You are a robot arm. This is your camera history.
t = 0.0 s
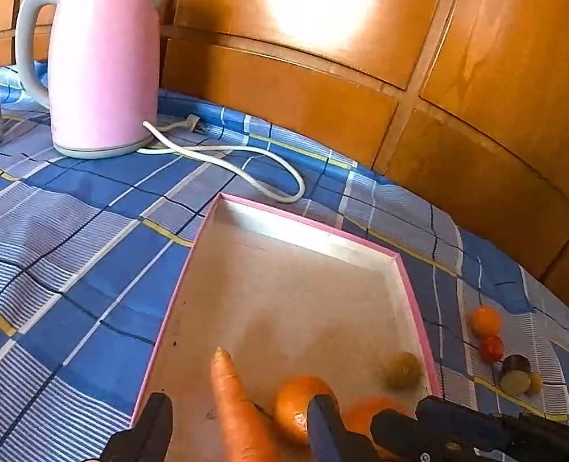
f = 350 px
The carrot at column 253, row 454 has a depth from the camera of 0.140 metres.
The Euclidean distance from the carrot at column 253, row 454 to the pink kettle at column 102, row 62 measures 0.401 metres.
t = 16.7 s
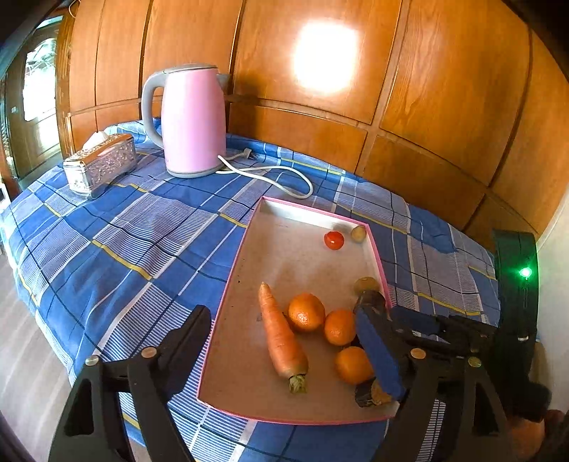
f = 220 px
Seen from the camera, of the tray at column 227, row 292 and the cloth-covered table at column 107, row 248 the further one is the cloth-covered table.
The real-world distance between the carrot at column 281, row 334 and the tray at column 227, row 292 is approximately 0.068 metres.
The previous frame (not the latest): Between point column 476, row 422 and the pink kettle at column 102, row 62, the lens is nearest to point column 476, row 422.
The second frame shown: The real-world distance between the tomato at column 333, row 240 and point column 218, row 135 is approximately 0.320 metres.
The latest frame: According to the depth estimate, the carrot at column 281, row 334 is 0.189 metres from the camera.
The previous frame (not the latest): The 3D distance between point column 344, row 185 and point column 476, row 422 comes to 0.376 metres.
